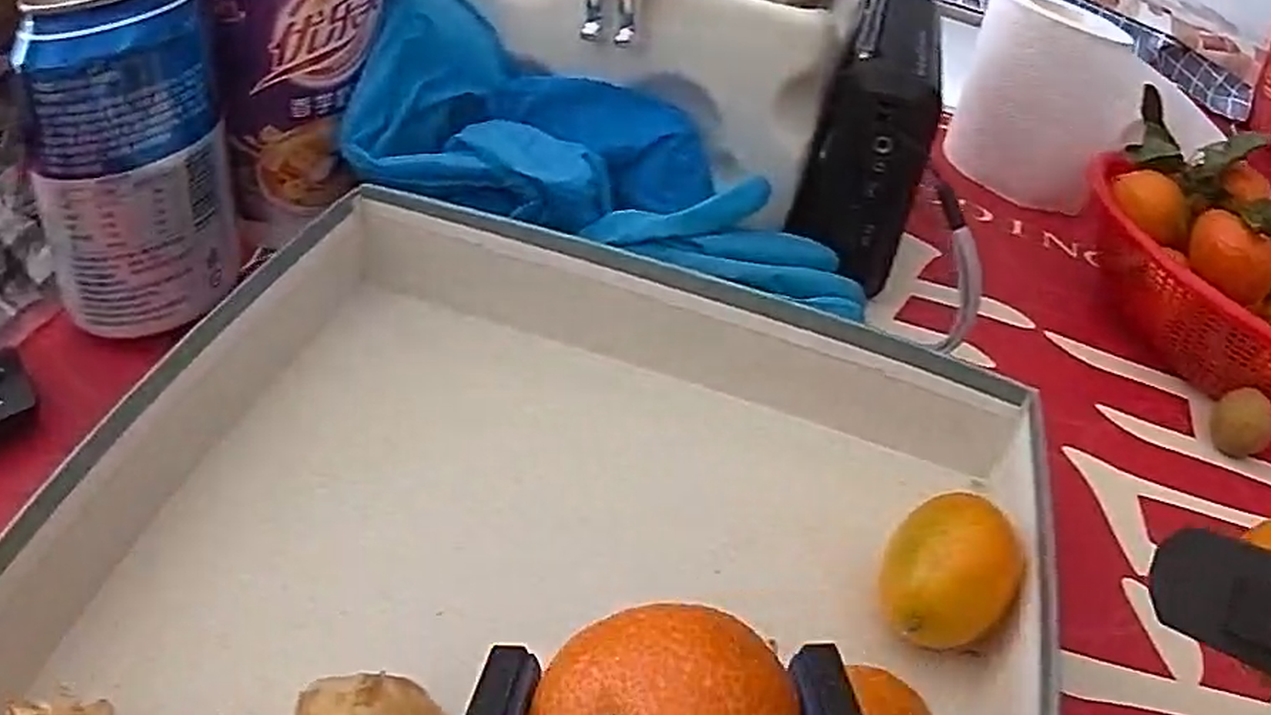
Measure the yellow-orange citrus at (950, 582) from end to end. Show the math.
Actual size ≈ 3.8 cm
Edge pixels: (933, 651), (973, 491)
Apparent size = sqrt((973 - 933)^2 + (651 - 491)^2) = 165 px
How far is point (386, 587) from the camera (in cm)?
19.0
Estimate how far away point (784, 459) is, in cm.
24.0
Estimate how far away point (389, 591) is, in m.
0.190
